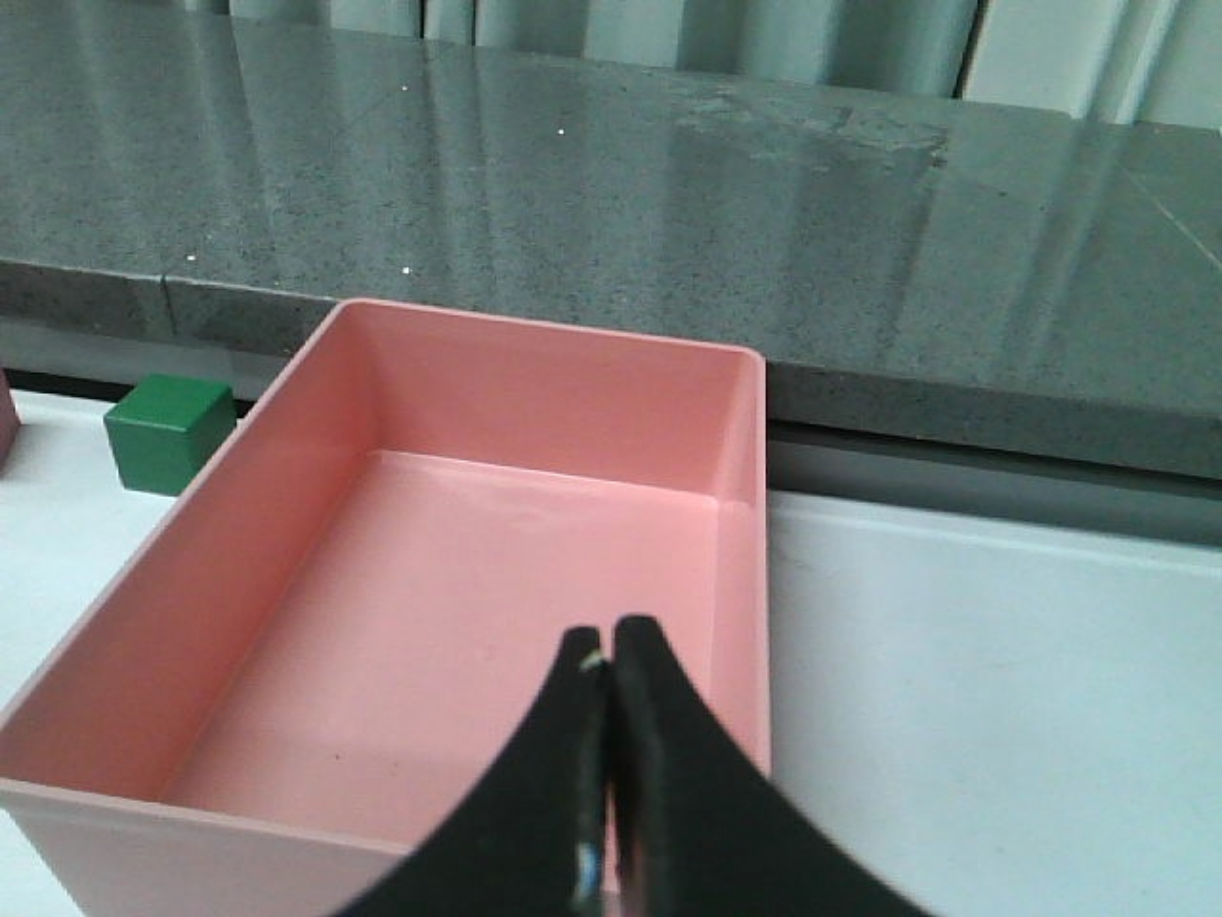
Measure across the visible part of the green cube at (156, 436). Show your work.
True size ~ 6.9 cm
Opposite edges: (122, 479), (203, 380)
Apparent size = sqrt((203 - 122)**2 + (479 - 380)**2) = 128 px
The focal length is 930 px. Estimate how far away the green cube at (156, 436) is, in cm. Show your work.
Depth = focal length * true size / apparent size = 930 * 6.9 / 128 = 50.1 cm
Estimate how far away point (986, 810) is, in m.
0.402
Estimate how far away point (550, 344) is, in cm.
51.2
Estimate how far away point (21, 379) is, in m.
0.603
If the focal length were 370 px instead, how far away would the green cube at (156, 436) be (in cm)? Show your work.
Depth = focal length * true size / apparent size = 370 * 6.9 / 128 = 19.9 cm
